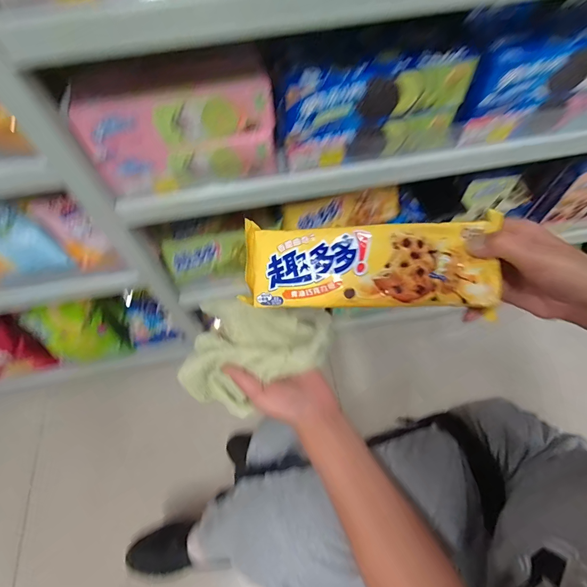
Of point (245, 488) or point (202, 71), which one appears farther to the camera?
point (245, 488)

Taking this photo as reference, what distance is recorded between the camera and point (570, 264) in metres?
0.251

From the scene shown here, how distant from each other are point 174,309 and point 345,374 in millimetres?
526

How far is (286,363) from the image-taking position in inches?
13.48

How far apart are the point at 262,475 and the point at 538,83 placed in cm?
55.8

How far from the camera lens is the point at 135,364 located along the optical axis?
2.856ft

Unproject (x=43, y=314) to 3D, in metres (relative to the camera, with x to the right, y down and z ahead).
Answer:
(-0.528, 0.045, 0.720)

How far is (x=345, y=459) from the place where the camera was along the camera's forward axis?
1.077ft

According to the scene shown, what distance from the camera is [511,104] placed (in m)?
0.417

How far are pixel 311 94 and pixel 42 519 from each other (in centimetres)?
109.7

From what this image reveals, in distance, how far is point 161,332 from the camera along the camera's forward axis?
2.778 feet

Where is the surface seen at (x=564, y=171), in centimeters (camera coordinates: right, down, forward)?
(47.9, -21.5, 60.2)

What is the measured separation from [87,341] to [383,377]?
2.471ft

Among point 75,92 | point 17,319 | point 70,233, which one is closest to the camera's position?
point 75,92

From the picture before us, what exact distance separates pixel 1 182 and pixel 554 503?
639mm

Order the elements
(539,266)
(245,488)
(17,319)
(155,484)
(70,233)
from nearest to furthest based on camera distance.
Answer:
(539,266) → (245,488) → (70,233) → (17,319) → (155,484)

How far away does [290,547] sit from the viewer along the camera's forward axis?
0.317 m

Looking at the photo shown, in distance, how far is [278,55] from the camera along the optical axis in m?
0.384

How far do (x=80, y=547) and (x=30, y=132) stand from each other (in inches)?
38.42

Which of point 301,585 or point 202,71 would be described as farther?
point 202,71

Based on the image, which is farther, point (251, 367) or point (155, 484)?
point (155, 484)

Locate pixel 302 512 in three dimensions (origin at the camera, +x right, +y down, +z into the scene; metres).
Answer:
(0.009, 0.212, 0.330)

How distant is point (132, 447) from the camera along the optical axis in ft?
3.401
